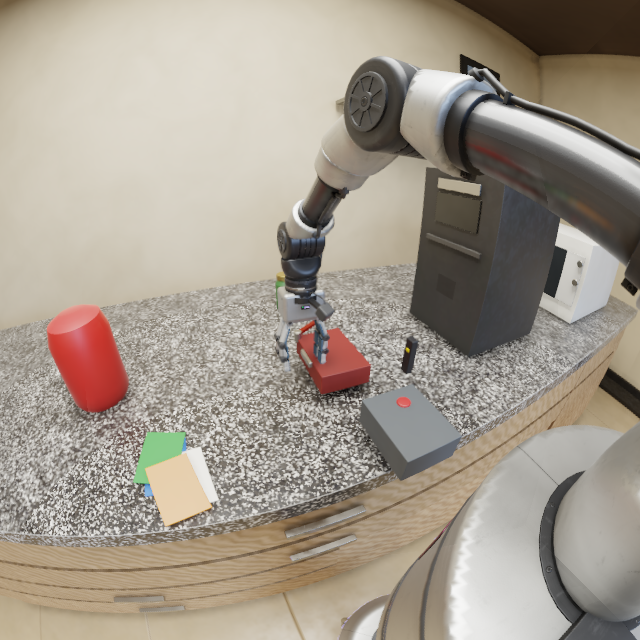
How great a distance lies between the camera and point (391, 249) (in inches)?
82.45

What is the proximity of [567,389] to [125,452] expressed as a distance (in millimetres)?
1479

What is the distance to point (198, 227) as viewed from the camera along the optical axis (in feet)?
5.089

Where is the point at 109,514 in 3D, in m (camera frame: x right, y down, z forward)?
(-0.369, 0.341, 0.364)

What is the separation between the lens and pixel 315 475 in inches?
19.41

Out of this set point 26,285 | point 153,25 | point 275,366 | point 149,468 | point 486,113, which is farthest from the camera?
point 26,285

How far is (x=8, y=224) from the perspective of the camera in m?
1.025

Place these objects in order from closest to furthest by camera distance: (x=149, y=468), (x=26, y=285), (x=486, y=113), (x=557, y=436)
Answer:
(x=486, y=113) → (x=557, y=436) → (x=149, y=468) → (x=26, y=285)

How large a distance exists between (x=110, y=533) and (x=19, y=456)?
354 mm

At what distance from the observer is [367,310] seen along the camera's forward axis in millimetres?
1074

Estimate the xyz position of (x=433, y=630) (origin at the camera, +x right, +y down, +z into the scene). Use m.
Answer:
(0.073, 0.201, 0.112)

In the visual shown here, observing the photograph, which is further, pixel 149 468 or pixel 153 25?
pixel 153 25

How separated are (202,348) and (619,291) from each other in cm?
315.5

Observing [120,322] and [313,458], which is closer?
[313,458]

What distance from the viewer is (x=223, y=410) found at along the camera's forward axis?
24.77 inches

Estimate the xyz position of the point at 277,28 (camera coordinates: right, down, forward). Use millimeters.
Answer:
(-239, -1640, 1135)

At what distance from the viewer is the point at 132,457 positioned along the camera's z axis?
485mm

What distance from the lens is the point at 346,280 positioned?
1.333 m

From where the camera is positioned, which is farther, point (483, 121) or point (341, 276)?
point (341, 276)

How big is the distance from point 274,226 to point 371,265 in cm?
75.3

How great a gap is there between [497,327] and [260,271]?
1.390 m

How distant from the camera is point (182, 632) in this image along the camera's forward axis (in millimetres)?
630

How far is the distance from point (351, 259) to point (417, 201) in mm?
659
